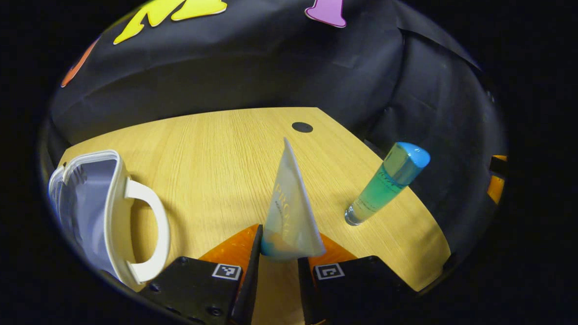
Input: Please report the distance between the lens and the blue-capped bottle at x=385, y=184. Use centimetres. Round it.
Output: About 13 cm
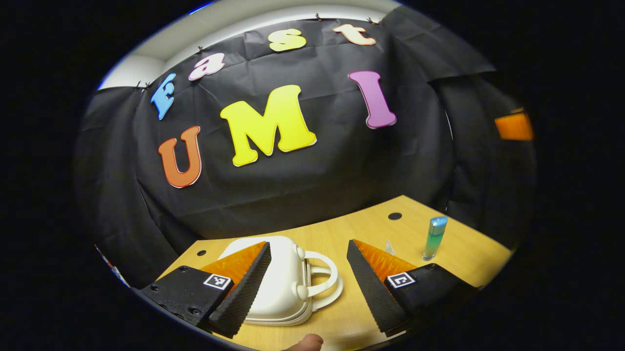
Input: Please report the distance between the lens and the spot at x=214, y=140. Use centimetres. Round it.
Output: About 52 cm
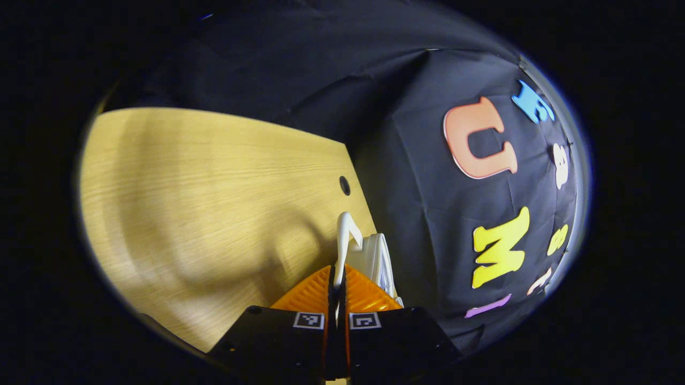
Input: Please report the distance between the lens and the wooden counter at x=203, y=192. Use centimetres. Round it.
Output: About 11 cm
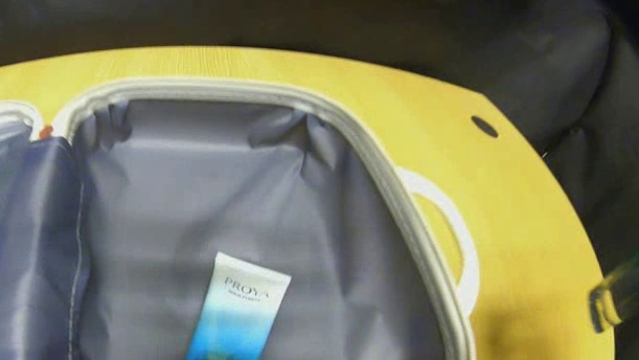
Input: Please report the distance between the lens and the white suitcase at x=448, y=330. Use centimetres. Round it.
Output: About 15 cm
